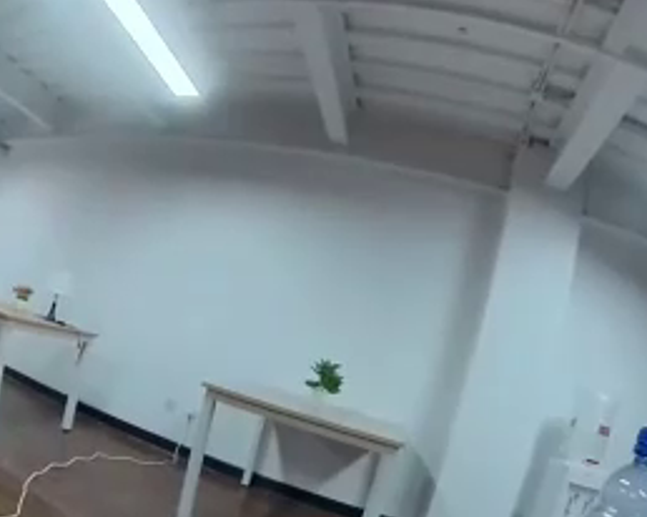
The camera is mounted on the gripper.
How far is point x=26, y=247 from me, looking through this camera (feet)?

I'd say 11.4 feet.

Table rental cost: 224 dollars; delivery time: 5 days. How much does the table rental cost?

224 dollars

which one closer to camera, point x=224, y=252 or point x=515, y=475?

Point x=515, y=475.

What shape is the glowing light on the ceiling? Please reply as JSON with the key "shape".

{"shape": "long rectangle"}

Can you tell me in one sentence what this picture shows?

It shows a tilted view of a room with pale walls, exposed ceiling beams, a bright ceiling light, and a couple of tables, one with a green plant on it.

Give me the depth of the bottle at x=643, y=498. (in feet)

It's about 0.5 feet away.

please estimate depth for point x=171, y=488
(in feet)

6.2 feet.

